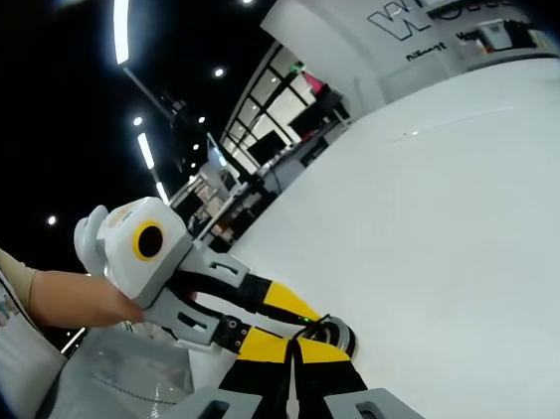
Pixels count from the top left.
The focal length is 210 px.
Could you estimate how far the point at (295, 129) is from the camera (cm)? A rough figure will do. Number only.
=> 324
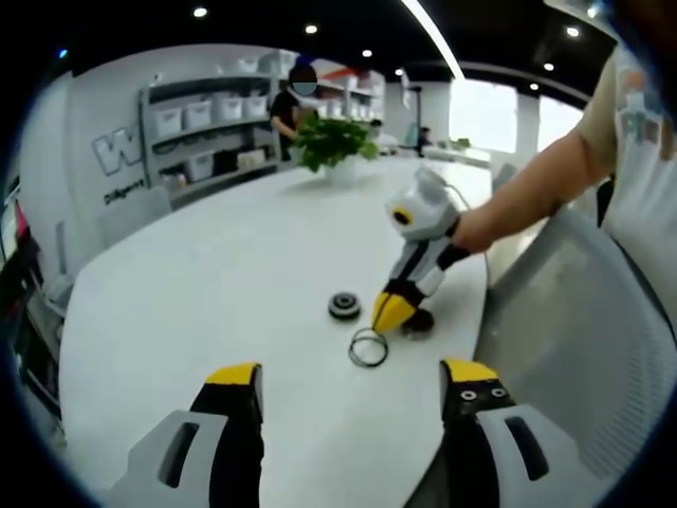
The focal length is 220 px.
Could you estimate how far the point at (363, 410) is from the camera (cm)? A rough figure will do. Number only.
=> 18
